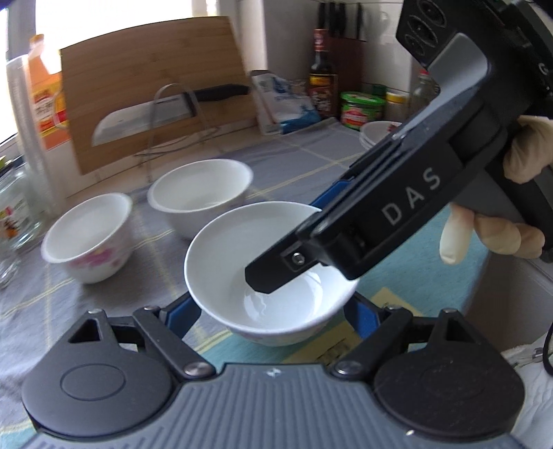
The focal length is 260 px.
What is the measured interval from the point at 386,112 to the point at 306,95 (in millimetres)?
205

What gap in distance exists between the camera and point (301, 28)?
1.712 feet

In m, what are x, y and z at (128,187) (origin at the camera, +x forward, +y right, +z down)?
(0.382, -0.245, -0.071)

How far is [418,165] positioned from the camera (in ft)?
0.20

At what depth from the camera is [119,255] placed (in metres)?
0.21

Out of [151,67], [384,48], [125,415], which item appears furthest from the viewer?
[384,48]

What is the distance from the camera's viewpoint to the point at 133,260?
0.25 metres

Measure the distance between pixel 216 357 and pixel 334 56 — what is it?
65.9cm

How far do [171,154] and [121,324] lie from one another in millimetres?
459

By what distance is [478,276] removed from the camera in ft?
0.66

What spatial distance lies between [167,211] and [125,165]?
323 millimetres

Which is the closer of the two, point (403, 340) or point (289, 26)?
point (403, 340)

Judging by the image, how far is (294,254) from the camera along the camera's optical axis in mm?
98

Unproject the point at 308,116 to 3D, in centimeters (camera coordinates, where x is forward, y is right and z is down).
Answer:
(53.0, 7.7, -25.0)

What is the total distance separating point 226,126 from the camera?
554 mm

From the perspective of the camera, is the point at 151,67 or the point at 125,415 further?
the point at 151,67

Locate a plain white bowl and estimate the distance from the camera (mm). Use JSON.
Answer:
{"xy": [242, 249], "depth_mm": 185}

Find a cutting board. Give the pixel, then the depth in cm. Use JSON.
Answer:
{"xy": [152, 86], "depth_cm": 36.1}

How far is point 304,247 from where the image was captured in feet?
0.31
